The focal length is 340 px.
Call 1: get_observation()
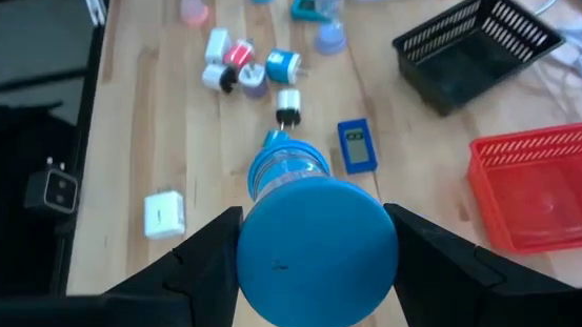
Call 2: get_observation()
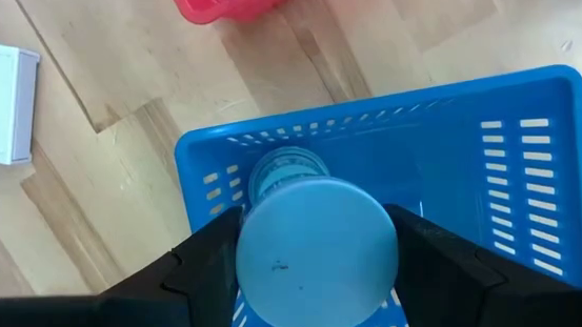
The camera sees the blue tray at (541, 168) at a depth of 14 cm.
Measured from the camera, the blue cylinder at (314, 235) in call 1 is 9 cm away.
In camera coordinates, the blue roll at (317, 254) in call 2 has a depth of 9 cm.
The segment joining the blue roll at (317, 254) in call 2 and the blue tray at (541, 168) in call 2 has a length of 11 cm.
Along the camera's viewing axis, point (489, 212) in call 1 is 33 cm out.
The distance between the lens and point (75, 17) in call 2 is 18 cm.
